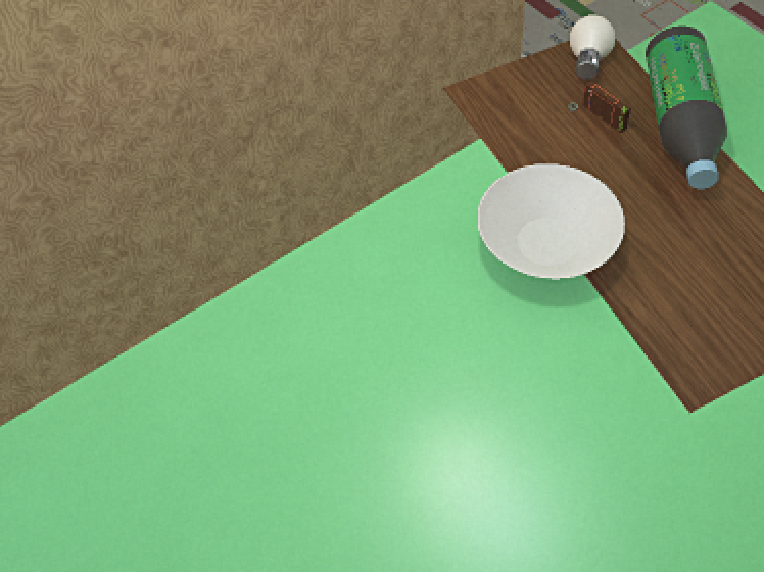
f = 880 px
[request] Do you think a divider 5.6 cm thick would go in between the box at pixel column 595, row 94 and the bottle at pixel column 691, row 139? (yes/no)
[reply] No
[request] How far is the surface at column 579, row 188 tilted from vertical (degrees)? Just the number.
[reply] 45
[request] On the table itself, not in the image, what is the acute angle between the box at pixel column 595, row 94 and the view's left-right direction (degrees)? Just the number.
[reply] 52
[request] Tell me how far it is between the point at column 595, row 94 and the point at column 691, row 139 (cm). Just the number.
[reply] 13.1
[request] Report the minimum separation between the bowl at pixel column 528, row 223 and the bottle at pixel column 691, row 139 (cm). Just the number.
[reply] 8.3
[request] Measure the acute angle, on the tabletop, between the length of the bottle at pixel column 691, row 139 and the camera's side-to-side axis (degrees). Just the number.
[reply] 87
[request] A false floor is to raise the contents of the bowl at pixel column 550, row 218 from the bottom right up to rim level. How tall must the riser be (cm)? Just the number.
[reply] 3.7
